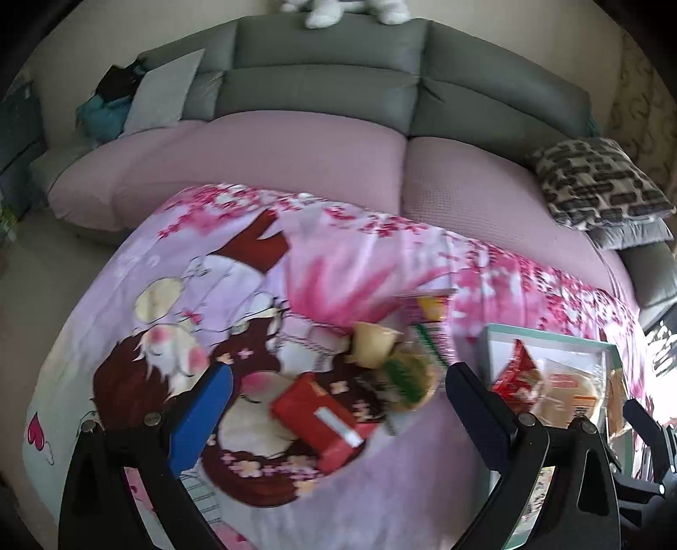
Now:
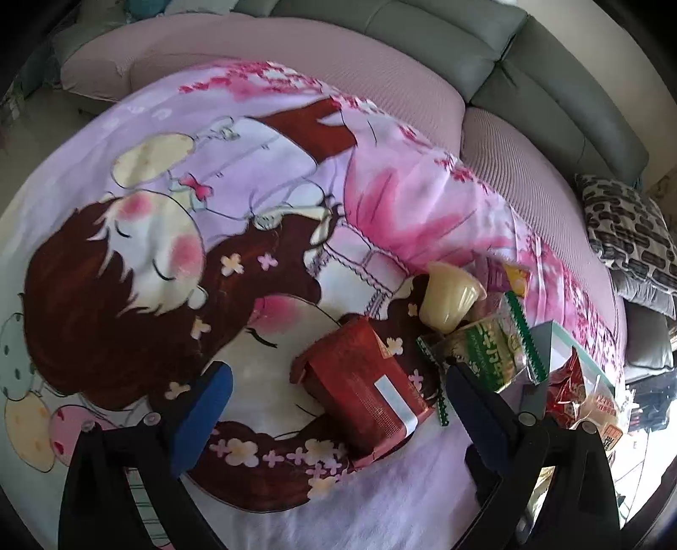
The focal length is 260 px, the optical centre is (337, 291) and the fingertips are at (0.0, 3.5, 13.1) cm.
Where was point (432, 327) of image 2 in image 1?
[366, 367]
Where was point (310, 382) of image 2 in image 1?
[280, 420]
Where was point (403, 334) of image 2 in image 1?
[348, 377]
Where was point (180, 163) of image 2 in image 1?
[177, 300]
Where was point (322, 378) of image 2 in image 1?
[283, 416]
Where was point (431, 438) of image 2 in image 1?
[386, 445]
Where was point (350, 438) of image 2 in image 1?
[314, 452]
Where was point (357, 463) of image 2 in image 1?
[324, 468]
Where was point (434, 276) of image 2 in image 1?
[354, 333]
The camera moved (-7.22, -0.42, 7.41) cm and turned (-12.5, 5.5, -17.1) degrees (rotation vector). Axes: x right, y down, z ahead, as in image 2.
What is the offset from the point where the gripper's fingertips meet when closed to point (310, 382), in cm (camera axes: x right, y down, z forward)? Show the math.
In image 1: (280, 420)
Lens distortion: too large to triangulate
Depth ≈ 12.1 cm
Right of the camera ≈ -1.3 cm
Down from the camera ≈ 4.5 cm
From the fingertips = (right, down, depth) - fingertips = (-1.3, 4.5, 12.1) - (0.0, 3.5, 13.1) = (-1.3, 1.0, -1.0) cm
If I closed now, would that point be between the fingertips? yes
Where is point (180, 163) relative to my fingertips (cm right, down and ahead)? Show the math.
In image 1: (177, 300)
Lens distortion: significant, but it mostly cancels in the depth
With the camera's turn undone = (177, 300) rotated by (12.5, -5.5, 17.1) degrees = (147, 185)
Parallax in x = 147 - 180 = -33 px
Pixels from centre = 147 - 337 = -190 px
Depth = (focal length × move right - pixels from centre × move ahead) / parallax = (260 × (-7.22) - (-190) × 7.41) / (-33) = (-1877.2 - (-1407.9)) / (-33) = -469.3 / (-33) = 14.2 cm
Right of the camera ≈ -11.0 cm
Down from the camera ≈ -9.0 cm
From the fingertips = (right, down, depth) - fingertips = (-11.0, -9.0, 14.2) - (0.0, 3.5, 13.1) = (-11.0, -12.5, 1.1) cm
If I closed now, would that point be between the fingertips? no
